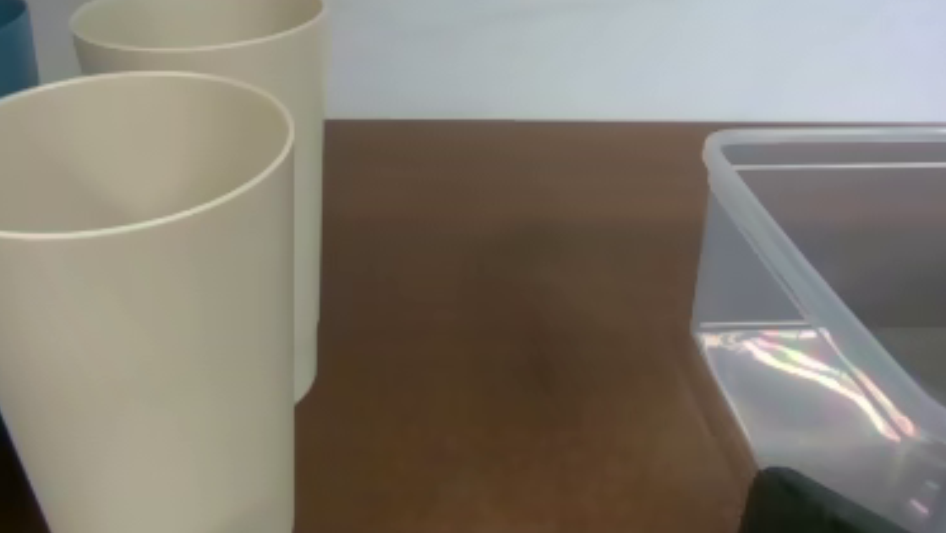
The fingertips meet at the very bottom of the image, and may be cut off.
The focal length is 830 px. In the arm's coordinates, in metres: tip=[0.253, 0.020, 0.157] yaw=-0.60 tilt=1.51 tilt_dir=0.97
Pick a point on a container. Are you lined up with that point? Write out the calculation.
Container: at (797, 376)
Going straight down, the gripper lands: below the picture
Offset right in the picture ≈ 0.156 m
Offset up in the picture ≈ 0.162 m
Picture right, in the arm's axes = (cos(yaw), sin(yaw)) = (cos(-0.60), sin(-0.60)) = (0.825, -0.565)
Picture up, in the arm's axes = (-sin(yaw), cos(yaw)) = (0.565, 0.825)
Move = offset right × picture right + offset up × picture up = 0.156 × (0.825, -0.565) + 0.162 × (0.565, 0.825) = (0.220, 0.046) m
Goal = tip + move = (0.253, 0.020) + (0.220, 0.046) = (0.473, 0.066) m
Length of the move = √(0.220² + 0.046²) = 0.225 m
Lined up (within 0.02 m)? 0.225 ≥ 0.02, so no
